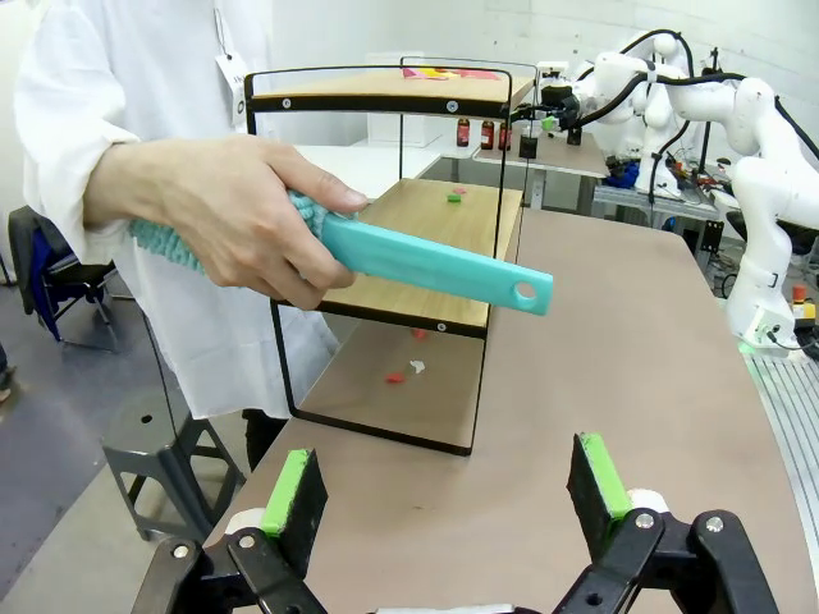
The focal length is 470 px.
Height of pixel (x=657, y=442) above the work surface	0 centimetres
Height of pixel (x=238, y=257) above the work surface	27 centimetres
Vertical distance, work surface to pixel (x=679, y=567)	28 centimetres
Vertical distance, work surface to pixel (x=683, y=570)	28 centimetres
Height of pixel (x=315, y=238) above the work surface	27 centimetres
